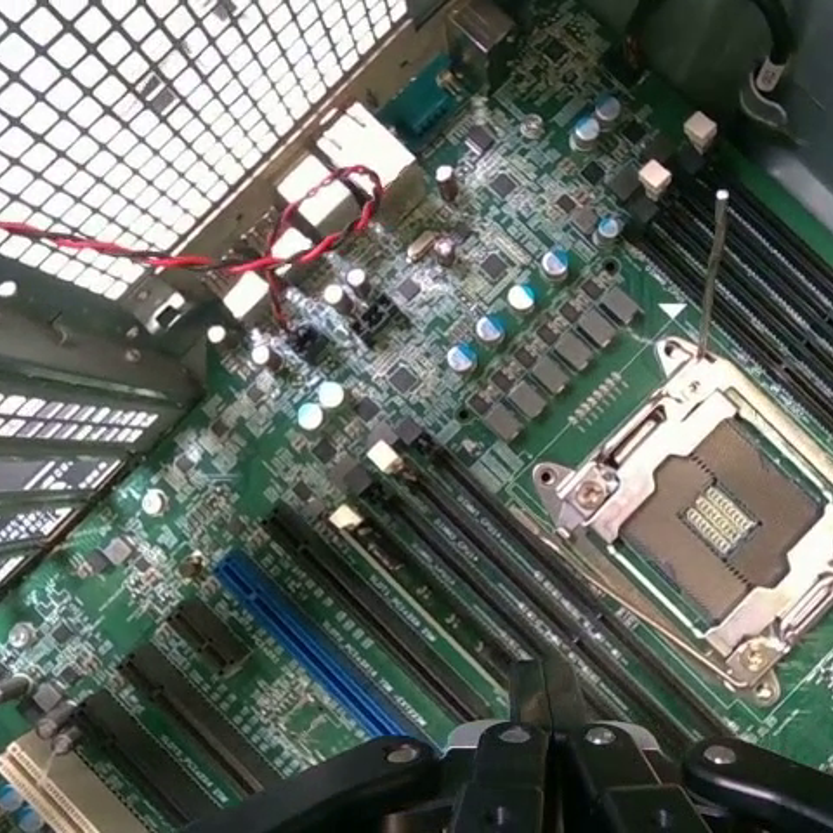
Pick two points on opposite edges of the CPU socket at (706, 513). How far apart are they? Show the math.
Actual size ≈ 8.4 cm
Edge pixels: (620, 428), (815, 620)
Size in the image = √((815 − 620)² + (620 − 428)²) = 274 px
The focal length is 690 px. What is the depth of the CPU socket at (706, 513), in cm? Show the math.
Depth = focal length × actual size ÷ size in the image = 690 × 8.4 ÷ 274 = 21.2 cm
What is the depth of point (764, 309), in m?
0.212
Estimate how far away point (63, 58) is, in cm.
11.8
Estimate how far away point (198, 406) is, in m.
0.219
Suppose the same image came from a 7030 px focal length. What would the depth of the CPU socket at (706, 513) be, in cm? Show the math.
Depth = focal length × actual size ÷ size in the image = 7030 × 8.4 ÷ 274 = 215.5 cm
